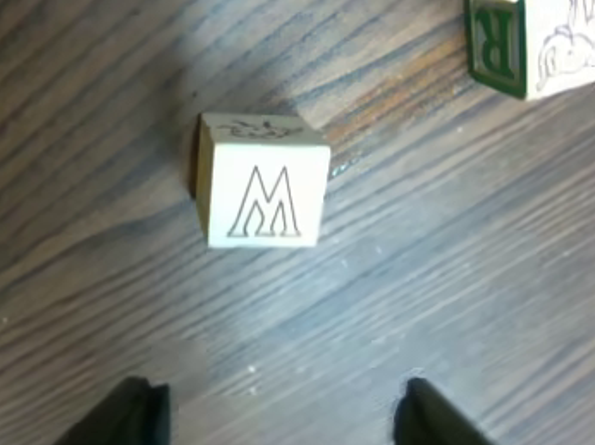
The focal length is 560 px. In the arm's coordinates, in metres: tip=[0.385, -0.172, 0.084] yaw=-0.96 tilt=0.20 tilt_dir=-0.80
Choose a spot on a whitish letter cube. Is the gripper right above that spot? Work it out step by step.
Whitish letter cube: pixel (263, 165)
Spot straight below the gripper: (215, 246)
Offset right in the picture ≈ 0.013 m
Offset up in the picture ≈ 0.022 m
Picture right, in the arm's axes = (cos(yaw), sin(yaw)) = (cos(-0.96), sin(-0.96)) = (0.574, -0.819)
Picture up, in the arm's axes = (-sin(yaw), cos(yaw)) = (0.819, 0.574)
Move = offset right * picture right + offset up * picture up = 0.013 * (0.574, -0.819) + 0.022 * (0.819, 0.574) = (0.025, 0.002) m
Target = tip + move = (0.385, -0.172) + (0.025, 0.002) = (0.410, -0.170) m
Distance to move = sqrt(0.025^2 + 0.002^2) = 0.025 m
Lined up (within 0.02 m)? 0.025 >= 0.02, so no
